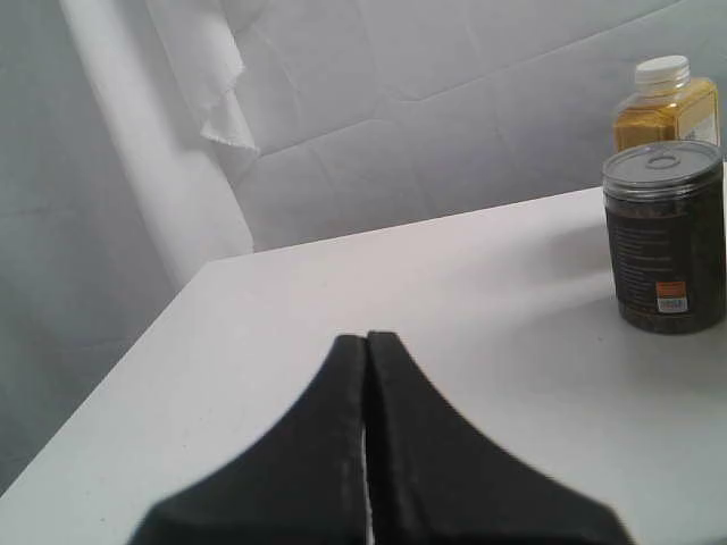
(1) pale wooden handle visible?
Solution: no
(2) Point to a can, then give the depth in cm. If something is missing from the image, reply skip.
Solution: (x=665, y=240), 36.2 centimeters
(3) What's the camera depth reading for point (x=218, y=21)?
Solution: 73.3 centimeters
